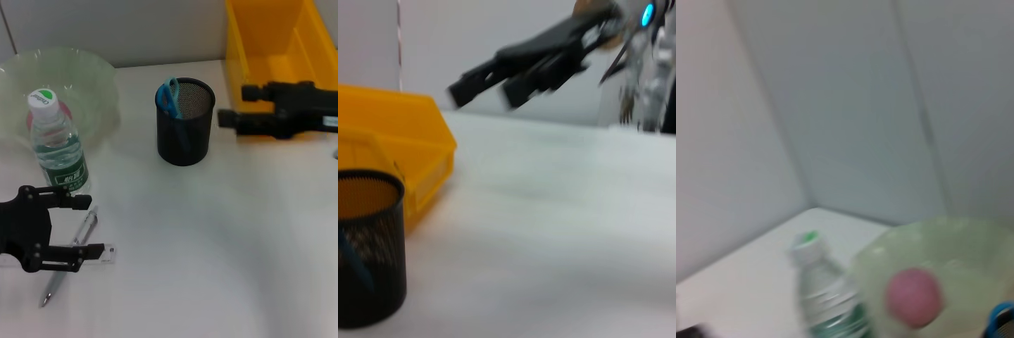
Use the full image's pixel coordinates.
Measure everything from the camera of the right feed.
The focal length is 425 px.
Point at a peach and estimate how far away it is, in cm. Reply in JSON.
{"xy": [914, 296], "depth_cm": 46.3}
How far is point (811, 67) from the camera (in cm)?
69.4
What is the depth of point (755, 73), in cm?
82.8
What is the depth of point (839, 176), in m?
0.80
